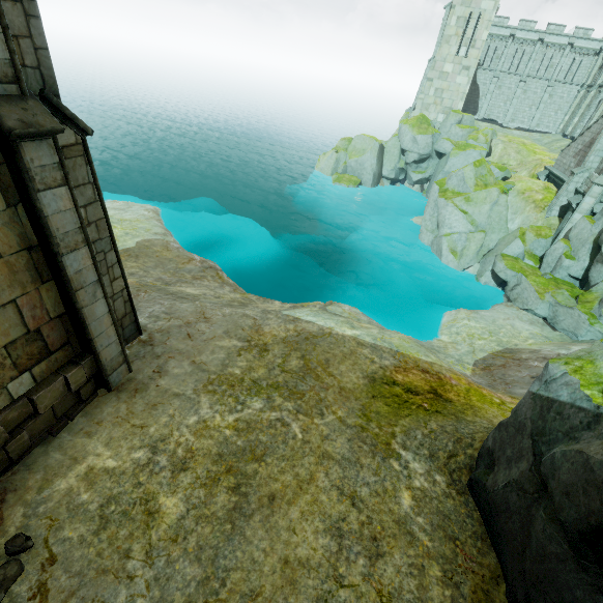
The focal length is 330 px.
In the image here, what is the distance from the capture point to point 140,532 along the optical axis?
6.28 metres

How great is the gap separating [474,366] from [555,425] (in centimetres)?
1112

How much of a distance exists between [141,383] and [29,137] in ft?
18.8

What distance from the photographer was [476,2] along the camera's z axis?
113 ft

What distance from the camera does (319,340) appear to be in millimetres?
11030

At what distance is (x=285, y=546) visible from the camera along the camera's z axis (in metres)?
6.31

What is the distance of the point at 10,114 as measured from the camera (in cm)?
504

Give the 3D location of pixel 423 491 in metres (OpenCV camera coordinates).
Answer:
(2.67, 4.15, 7.33)

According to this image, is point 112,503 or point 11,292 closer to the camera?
point 11,292

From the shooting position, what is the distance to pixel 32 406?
6806mm

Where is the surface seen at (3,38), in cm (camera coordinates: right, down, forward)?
(-436, -386, 487)

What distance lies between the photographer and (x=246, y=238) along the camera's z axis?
26.9 m

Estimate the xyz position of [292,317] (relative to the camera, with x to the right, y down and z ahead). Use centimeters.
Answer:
(-31, 56, 1202)

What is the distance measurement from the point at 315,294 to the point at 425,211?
47.0 ft

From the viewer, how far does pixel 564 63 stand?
4356 centimetres

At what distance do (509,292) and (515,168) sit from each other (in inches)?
756

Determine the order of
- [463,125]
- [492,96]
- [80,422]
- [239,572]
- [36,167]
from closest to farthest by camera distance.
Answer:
1. [36,167]
2. [239,572]
3. [80,422]
4. [463,125]
5. [492,96]

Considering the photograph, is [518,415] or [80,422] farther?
[80,422]

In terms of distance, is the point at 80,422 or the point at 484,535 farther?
the point at 80,422

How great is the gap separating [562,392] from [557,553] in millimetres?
2313

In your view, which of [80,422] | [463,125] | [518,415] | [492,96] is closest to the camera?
[518,415]

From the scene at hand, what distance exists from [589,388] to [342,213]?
35754 mm

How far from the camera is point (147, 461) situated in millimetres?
7156
